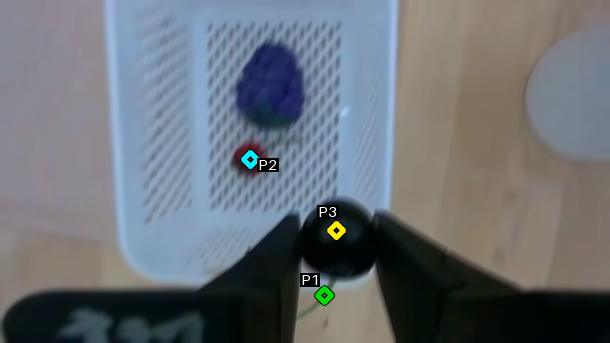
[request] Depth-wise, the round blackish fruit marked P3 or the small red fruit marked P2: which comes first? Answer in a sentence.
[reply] In this photo, of the round blackish fruit marked P3 and the small red fruit marked P2, the one closer to the camera is the round blackish fruit.
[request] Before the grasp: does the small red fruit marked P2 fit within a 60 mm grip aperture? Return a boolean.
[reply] True
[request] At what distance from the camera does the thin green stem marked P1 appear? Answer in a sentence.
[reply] The depth of the thin green stem marked P1 is 241 mm.
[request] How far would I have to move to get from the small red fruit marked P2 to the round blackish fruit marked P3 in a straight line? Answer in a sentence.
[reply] The 3D distance between the small red fruit marked P2 and the round blackish fruit marked P3 comes to 150 mm.
